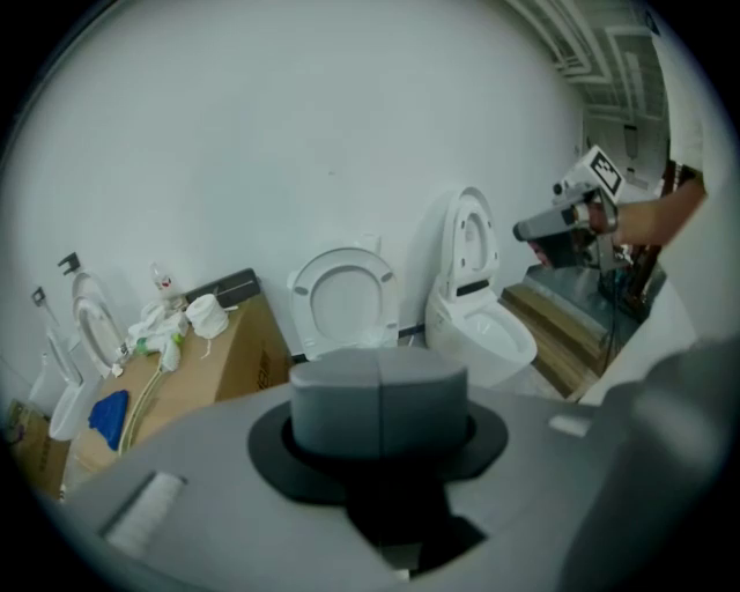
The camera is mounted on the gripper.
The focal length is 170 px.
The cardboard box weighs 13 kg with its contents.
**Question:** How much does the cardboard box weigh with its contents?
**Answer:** It weighs 13 kg with its contents.

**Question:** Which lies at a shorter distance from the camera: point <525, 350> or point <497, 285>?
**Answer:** point <525, 350>

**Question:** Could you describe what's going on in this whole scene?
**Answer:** Several white toilets with raised lids or seats stand along a plain pale wall, next to a brown cardboard box with a blue cloth, a spray bottle and other items on top. On the right, an arm reaches in with a handheld device that has a black-and-white square marker on it. A grey gripper fills the bottom of the view.

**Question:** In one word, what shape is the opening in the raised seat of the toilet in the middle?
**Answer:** Oval

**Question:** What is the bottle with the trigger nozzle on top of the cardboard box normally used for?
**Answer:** It is normally used for spraying liquid, such as a cleaner, onto surfaces.

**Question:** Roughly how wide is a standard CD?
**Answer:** A standard CD is about 12 centimetres across.

